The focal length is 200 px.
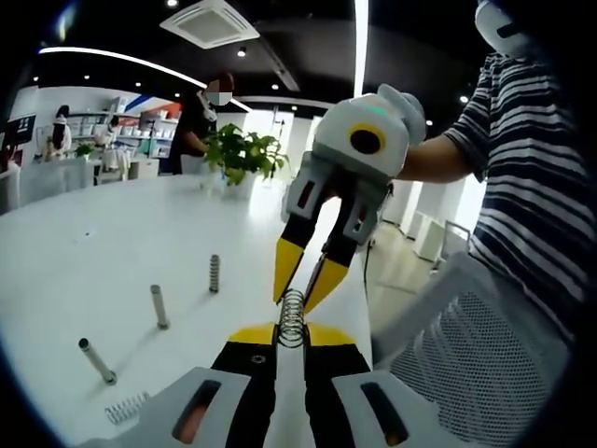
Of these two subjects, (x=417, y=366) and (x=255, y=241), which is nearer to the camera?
(x=417, y=366)

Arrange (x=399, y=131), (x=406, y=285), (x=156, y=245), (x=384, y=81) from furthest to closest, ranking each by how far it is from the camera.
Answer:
1. (x=384, y=81)
2. (x=406, y=285)
3. (x=156, y=245)
4. (x=399, y=131)

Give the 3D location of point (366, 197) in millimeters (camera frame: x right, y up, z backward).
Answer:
(62, 30, -164)

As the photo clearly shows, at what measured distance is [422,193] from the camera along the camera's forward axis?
426.7cm

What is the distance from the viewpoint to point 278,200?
982 millimetres

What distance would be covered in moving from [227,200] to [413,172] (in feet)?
2.22

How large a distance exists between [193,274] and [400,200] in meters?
5.57

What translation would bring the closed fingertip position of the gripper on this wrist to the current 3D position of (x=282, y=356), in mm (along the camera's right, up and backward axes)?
(-18, -77, -69)

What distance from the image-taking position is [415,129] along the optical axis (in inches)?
4.80

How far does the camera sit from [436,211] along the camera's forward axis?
4125 mm

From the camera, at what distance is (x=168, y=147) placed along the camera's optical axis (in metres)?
3.48

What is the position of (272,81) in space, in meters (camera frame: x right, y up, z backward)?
(-0.553, 3.633, -3.776)

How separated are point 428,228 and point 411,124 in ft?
13.64

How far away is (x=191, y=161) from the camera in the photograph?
1.22m

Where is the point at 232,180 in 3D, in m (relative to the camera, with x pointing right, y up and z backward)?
(-0.260, 0.209, -0.770)

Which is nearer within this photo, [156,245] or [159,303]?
[159,303]

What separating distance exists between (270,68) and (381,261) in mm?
4437

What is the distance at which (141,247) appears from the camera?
295mm

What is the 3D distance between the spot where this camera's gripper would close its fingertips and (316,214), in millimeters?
88

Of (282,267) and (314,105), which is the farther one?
(314,105)

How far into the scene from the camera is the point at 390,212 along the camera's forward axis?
5.01m

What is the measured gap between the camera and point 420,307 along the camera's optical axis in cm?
20.1

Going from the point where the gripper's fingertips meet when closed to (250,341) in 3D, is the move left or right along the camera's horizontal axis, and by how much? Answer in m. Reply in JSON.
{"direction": "left", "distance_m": 0.025}

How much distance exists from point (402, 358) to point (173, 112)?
19.121ft

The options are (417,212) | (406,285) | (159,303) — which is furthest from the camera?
(417,212)

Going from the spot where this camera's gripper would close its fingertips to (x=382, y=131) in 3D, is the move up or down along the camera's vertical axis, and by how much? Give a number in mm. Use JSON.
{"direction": "up", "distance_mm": 128}

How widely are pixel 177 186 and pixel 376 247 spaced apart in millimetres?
3451
